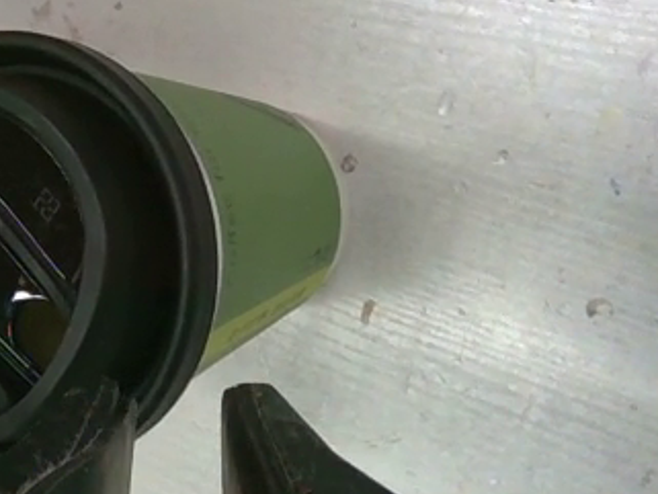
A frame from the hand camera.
**is pixel (107, 253) further away than 20 centimeters from cam
Reply YES or NO.**
NO.

**is pixel (25, 351) further away than 35 centimeters from cam
Reply YES or NO.**
NO.

**is pixel (255, 490) further away than 20 centimeters from cam
Reply YES or NO.**
NO.

**is pixel (490, 124) further away than 10 centimeters from cam
Reply YES or NO.**
YES.

**is pixel (95, 117) further away than 20 centimeters from cam
Reply YES or NO.**
NO.

**is pixel (437, 392) further away than 62 centimeters from cam
Reply YES or NO.**
NO.

**Distance from pixel (437, 392) to pixel (490, 124) in cm? No need to be exact.**
8

